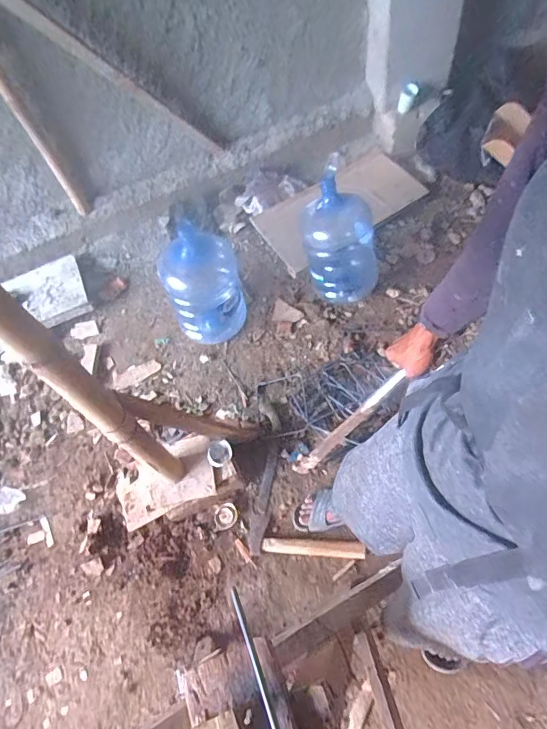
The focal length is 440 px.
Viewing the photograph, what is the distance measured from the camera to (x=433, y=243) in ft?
7.058

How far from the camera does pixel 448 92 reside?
7.315 feet

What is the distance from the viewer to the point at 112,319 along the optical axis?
2.054 metres

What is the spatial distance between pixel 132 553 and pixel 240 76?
1.967 meters

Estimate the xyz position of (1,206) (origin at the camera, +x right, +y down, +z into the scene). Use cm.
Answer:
(-126.8, -73.5, 206.8)

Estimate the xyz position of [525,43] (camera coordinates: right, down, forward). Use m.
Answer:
(1.227, -1.564, 2.159)

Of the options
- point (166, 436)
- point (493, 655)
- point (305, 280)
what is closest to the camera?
point (493, 655)

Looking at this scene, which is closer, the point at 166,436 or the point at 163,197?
the point at 166,436

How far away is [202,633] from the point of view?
126.7 centimetres

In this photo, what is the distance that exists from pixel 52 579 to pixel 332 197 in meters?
1.599

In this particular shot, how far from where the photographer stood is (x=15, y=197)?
2059 millimetres

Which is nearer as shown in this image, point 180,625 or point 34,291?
point 180,625

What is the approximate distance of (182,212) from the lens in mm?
2218

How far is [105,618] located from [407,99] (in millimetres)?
2543

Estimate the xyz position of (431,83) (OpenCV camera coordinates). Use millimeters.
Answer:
(784, -1391, 2196)

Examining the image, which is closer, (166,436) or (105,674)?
(105,674)

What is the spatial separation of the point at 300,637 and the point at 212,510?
30.05 inches

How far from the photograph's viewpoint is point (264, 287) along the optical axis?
79.12 inches

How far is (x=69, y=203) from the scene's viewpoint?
2146 millimetres

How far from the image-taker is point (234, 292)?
5.618 ft

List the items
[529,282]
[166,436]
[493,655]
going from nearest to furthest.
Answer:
[529,282], [493,655], [166,436]

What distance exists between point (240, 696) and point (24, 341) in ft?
1.972

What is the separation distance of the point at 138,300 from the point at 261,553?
130.4cm
